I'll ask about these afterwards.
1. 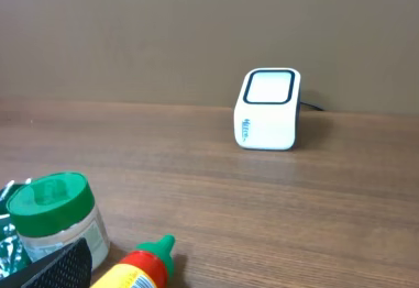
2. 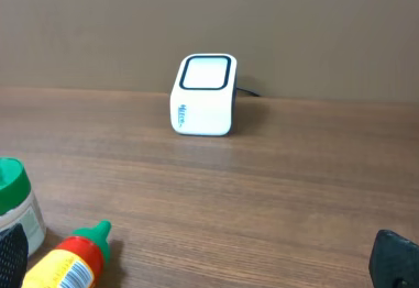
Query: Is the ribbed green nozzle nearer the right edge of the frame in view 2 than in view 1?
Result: no
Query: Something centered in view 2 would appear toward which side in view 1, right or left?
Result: right
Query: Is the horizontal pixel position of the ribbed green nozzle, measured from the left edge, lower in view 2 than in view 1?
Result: yes
